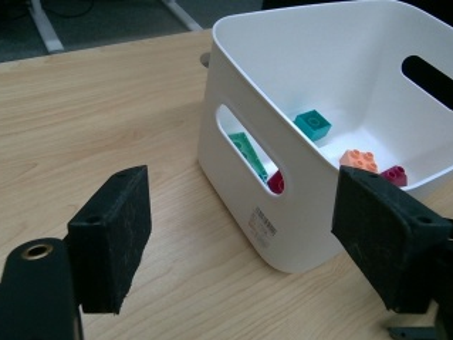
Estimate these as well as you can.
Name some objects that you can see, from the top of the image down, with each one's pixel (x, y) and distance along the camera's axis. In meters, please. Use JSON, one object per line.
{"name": "teal toy block", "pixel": [314, 125], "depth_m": 0.367}
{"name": "teal toy block", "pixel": [239, 140], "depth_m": 0.339}
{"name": "orange toy block", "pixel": [355, 158], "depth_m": 0.345}

